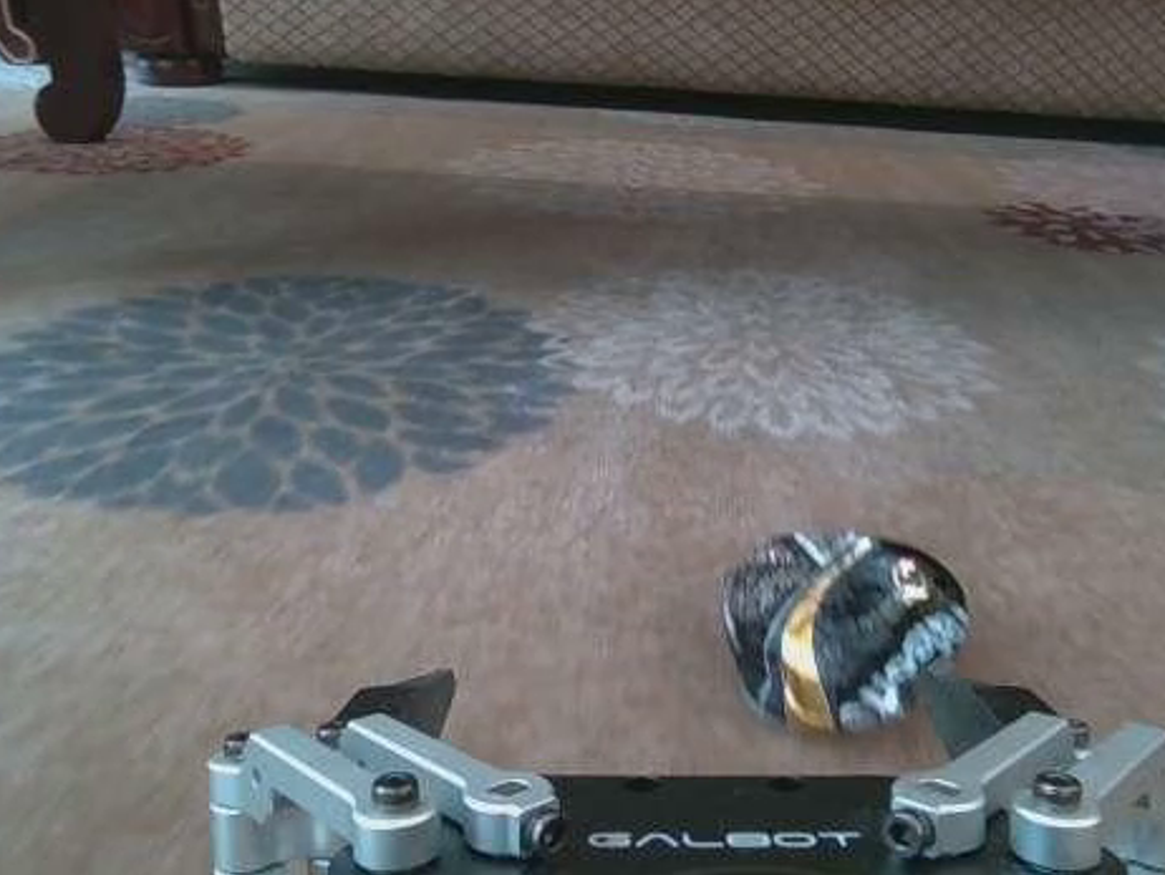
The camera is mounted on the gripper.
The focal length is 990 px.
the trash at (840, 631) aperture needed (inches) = 3.6
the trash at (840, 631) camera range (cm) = 37.1
